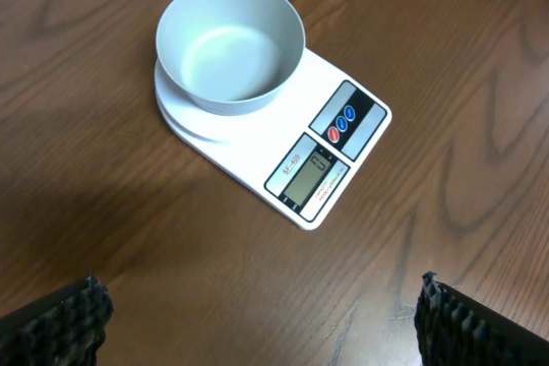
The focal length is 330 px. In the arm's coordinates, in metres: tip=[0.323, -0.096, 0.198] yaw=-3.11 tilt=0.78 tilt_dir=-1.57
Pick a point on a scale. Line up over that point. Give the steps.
Scale: pixel (291, 148)
Where the gripper would land: (256, 294)
Gap right in the image ~ 0.030 m
Gap up in the image ~ 0.128 m
Image right, in the arm's axes = (cos(yaw), sin(yaw)) = (cos(-3.11), sin(-3.11)) = (-1.000, -0.032)
Image up, in the arm's axes = (-sin(yaw), cos(yaw)) = (0.032, -1.000)
Move = gap right * image right + gap up * image up = 0.030 * (-1.000, -0.032) + 0.128 * (0.032, -1.000) = (-0.026, -0.129) m
Goal = tip + move = (0.323, -0.096) + (-0.026, -0.129) = (0.297, -0.225) m
Distance to move = sqrt((-0.026)**2 + (-0.129)**2) = 0.132 m
Lined up before moving (within 0.02 m)? 0.132 >= 0.02, so no
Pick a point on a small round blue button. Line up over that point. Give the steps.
Small round blue button: pixel (350, 113)
Where the gripper would land: (256, 294)
Gap right in the image ~ 0.089 m
Gap up in the image ~ 0.169 m
Image right, in the arm's axes = (cos(yaw), sin(yaw)) = (cos(-3.11), sin(-3.11)) = (-1.000, -0.032)
Image up, in the arm's axes = (-sin(yaw), cos(yaw)) = (0.032, -1.000)
Move = gap right * image right + gap up * image up = 0.089 * (-1.000, -0.032) + 0.169 * (0.032, -1.000) = (-0.084, -0.172) m
Goal = tip + move = (0.323, -0.096) + (-0.084, -0.172) = (0.239, -0.268) m
Distance to move = sqrt((-0.084)**2 + (-0.172)**2) = 0.191 m
Lined up before moving (within 0.02 m)? 0.191 >= 0.02, so no
